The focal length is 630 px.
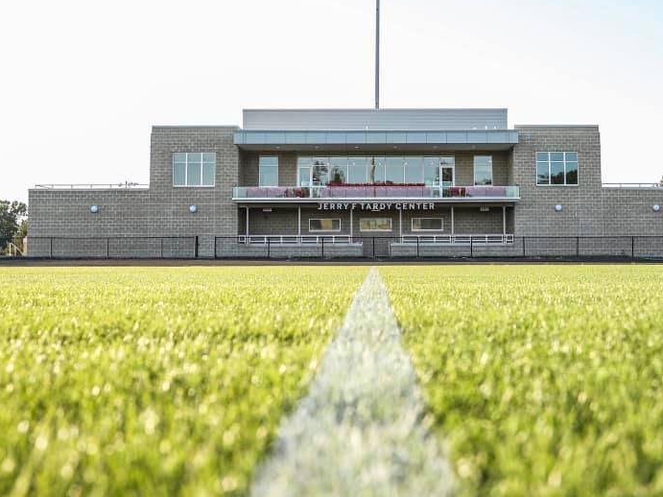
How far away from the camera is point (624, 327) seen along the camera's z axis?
2565 millimetres

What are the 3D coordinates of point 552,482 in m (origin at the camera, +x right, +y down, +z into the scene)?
(0.28, 0.29, 0.77)

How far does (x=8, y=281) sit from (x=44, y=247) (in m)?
29.8

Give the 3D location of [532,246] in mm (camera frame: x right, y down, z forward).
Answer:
(11064, -140, 34007)

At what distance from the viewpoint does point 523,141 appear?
114 feet

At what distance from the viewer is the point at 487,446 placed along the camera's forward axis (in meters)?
0.96

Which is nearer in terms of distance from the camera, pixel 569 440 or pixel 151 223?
pixel 569 440

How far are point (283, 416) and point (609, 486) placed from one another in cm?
61

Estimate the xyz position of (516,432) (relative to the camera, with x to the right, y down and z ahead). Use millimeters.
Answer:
(308, 306, 1020)

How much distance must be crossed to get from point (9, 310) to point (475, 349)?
2.91 meters

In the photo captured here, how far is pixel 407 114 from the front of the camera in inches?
1467

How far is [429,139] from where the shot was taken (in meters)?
34.7

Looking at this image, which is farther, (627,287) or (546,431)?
(627,287)

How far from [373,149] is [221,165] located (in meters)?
8.72

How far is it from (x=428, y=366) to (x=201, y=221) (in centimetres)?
3472

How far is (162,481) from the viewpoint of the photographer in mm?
842

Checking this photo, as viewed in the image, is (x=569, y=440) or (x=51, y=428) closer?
(x=569, y=440)

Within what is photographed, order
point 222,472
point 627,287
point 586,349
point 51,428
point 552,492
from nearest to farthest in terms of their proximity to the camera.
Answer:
point 552,492
point 222,472
point 51,428
point 586,349
point 627,287

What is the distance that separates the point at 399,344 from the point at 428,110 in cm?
3645

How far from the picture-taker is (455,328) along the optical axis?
2610 mm

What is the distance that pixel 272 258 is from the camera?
2802cm

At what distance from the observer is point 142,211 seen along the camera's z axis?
3579cm

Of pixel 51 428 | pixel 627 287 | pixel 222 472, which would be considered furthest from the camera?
pixel 627 287
